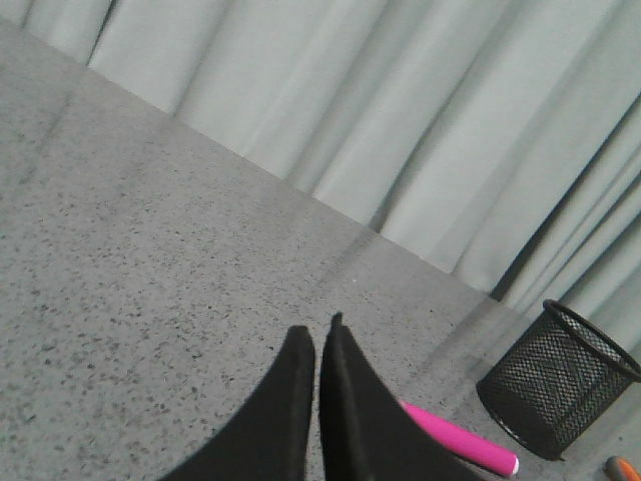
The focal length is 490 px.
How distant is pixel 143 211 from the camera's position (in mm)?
358

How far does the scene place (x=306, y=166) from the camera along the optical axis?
2.141ft

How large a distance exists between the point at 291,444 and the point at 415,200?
623 millimetres

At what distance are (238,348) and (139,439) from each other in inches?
3.52

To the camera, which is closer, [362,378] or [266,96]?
[362,378]

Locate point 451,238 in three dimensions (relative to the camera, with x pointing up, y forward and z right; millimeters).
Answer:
(-26, 695, 183)

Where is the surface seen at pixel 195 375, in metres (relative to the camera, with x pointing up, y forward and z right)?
(-0.078, 0.250, -0.063)

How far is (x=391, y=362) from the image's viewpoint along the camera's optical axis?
0.38 metres

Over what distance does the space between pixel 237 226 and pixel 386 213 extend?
31.0 cm

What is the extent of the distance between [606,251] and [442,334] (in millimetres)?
426

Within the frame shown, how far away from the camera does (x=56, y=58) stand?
0.53 metres

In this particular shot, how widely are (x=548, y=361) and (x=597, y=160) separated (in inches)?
17.03

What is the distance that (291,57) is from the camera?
582mm

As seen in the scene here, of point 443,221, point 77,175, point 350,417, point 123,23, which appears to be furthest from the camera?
point 443,221

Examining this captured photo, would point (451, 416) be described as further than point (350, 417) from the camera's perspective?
Yes

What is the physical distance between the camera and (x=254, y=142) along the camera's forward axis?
1.998 ft

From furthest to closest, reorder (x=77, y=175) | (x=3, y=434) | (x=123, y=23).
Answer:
(x=123, y=23) → (x=77, y=175) → (x=3, y=434)

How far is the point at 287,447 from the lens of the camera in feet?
0.22

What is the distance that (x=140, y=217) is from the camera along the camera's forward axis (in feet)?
1.14

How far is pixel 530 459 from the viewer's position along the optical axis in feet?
1.22

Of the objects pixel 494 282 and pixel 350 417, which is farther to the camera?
pixel 494 282

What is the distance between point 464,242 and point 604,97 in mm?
266

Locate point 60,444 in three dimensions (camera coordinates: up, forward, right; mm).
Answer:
(-82, 182, -95)
